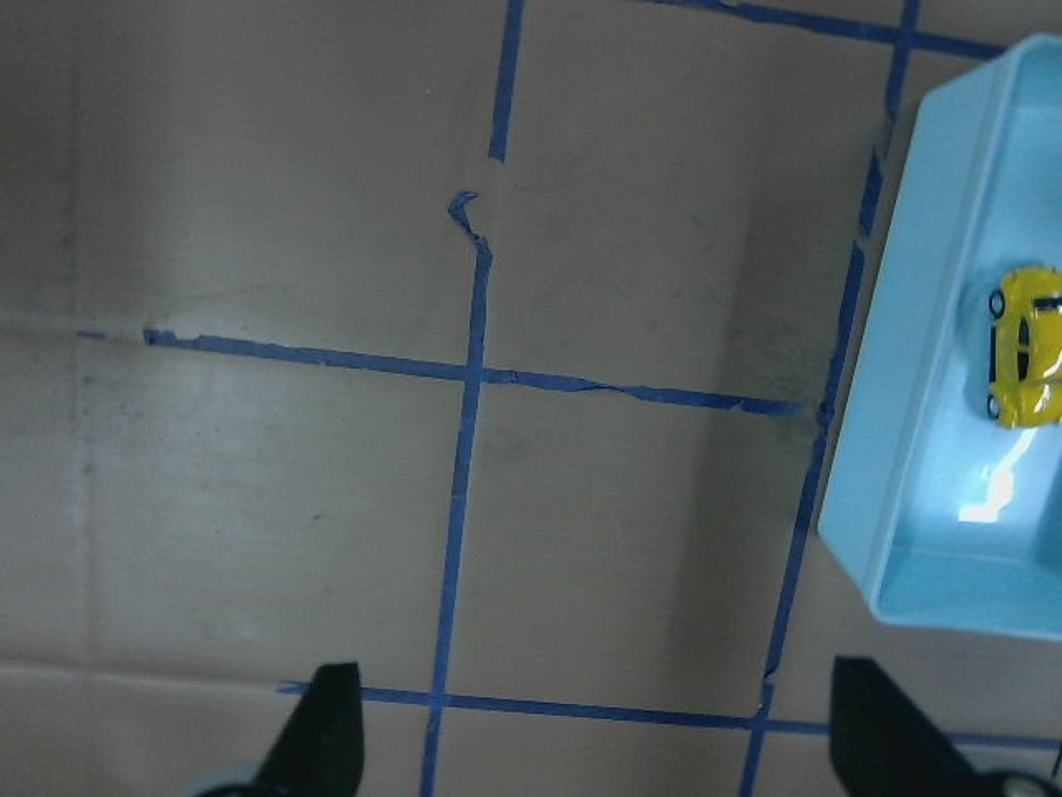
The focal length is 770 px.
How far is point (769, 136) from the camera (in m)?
0.47
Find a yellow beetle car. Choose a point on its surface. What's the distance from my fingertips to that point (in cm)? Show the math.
Where the fingertips would meet: at (593, 681), depth ≈ 16.0 cm
Yellow beetle car: at (1026, 299), depth ≈ 47.1 cm
Forward = object depth - fingertip depth = 47.1 - 16.0 = 31.1 cm
Right of the fingertips ≈ 28.8 cm
Down from the fingertips ≈ -11.8 cm
Straight-line distance = sqrt(forward^2 + right^2 + down^2) = sqrt(31.1^2 + 28.8^2 + (-11.8)^2) = 44.0 cm
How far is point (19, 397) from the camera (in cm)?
47.9
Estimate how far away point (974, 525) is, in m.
0.52
